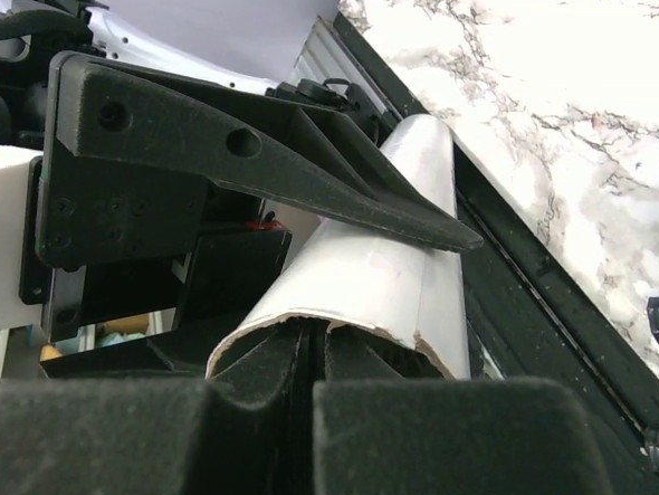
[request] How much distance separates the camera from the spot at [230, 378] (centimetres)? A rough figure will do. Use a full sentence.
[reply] The spot at [230, 378] appears at a camera distance of 8 centimetres.
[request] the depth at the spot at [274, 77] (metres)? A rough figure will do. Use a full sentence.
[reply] Measured from the camera, the spot at [274, 77] is 0.77 metres away.
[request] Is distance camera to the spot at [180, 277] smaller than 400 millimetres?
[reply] Yes
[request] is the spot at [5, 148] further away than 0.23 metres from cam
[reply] No
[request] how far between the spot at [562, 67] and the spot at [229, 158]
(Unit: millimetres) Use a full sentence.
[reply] The segment joining the spot at [562, 67] and the spot at [229, 158] has a length of 340 millimetres.
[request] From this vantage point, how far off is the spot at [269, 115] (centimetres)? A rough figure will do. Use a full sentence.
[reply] In this image, the depth of the spot at [269, 115] is roughly 15 centimetres.
